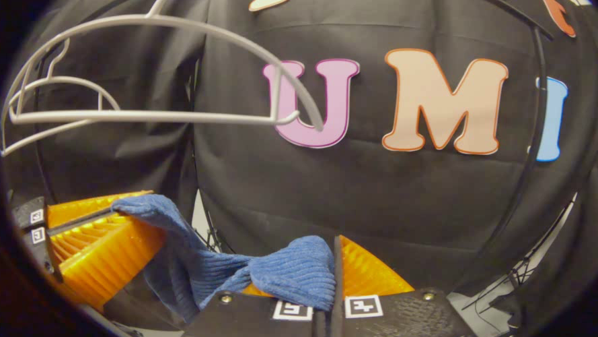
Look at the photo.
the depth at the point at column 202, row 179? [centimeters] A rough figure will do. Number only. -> 87
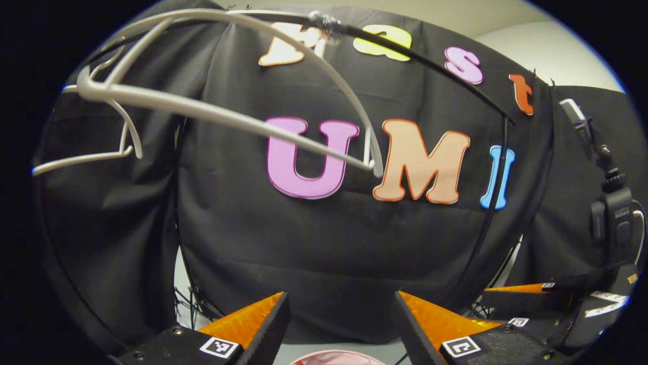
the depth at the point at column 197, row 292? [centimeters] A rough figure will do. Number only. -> 80
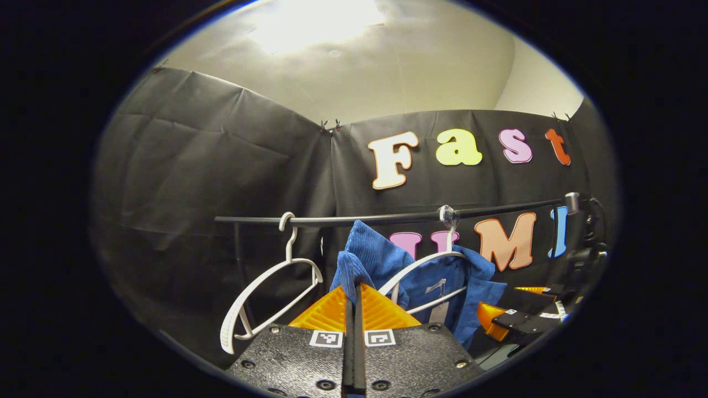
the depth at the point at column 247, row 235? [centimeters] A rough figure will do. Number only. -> 51
